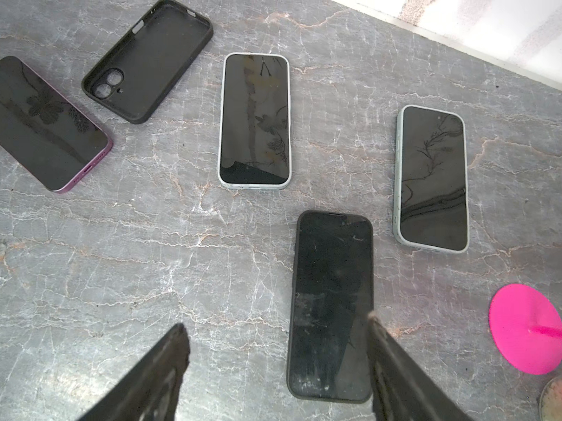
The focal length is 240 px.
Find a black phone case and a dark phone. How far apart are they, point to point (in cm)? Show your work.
Black phone case: pixel (152, 56), depth ≈ 27.1 cm
Dark phone: pixel (431, 195), depth ≈ 24.6 cm
Offset across the image ≈ 33.5 cm
Depth offset = 27.1 − 24.6 = 2.5 cm
Straight-line distance = √(offset across the image² + depth offset²) = √(33.5² + 2.5²) = 33.6 cm
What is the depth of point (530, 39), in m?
0.31
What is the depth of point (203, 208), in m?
0.23
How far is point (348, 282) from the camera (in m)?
0.22
